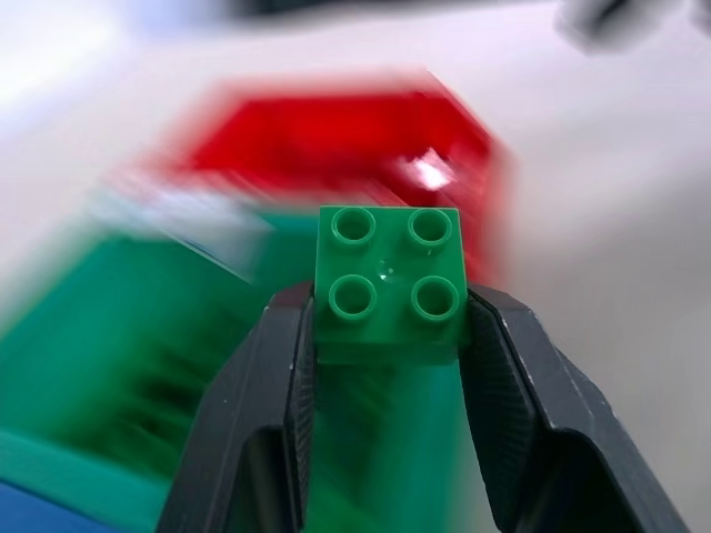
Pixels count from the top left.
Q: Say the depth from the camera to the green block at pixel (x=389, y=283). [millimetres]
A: It's 89 millimetres away.
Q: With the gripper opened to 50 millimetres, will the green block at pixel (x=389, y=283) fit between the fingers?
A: yes
